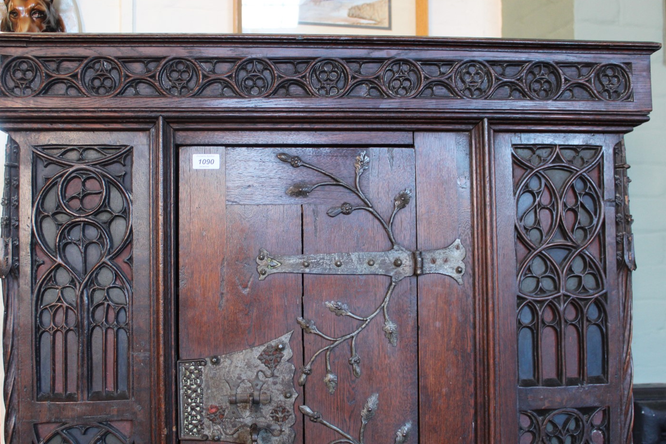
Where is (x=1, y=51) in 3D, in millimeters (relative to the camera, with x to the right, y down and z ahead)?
(-875, -450, 1280)

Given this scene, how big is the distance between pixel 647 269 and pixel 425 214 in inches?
34.3

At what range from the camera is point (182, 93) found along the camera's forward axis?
131 cm

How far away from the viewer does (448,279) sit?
1392 millimetres

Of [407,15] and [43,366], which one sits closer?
[43,366]

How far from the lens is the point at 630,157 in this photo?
5.54 ft

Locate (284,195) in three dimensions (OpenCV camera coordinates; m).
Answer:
(-0.14, -0.07, 1.38)

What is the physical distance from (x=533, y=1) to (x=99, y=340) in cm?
180

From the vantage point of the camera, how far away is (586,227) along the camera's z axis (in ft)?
4.63

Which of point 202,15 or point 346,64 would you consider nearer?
point 346,64

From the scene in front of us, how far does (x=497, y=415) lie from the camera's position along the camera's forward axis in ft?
4.40

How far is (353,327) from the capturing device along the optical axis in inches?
54.0

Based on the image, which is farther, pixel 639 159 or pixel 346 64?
pixel 639 159

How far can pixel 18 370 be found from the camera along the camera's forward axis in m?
1.27

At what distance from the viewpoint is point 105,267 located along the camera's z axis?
131cm

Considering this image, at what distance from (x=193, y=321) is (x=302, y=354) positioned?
1.04 ft

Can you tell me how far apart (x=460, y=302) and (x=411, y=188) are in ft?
1.16

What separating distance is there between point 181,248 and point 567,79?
1.18 m

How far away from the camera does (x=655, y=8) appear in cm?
173

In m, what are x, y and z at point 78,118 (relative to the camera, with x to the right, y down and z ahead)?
(-0.68, -0.28, 1.30)

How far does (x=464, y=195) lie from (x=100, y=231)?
1017 millimetres
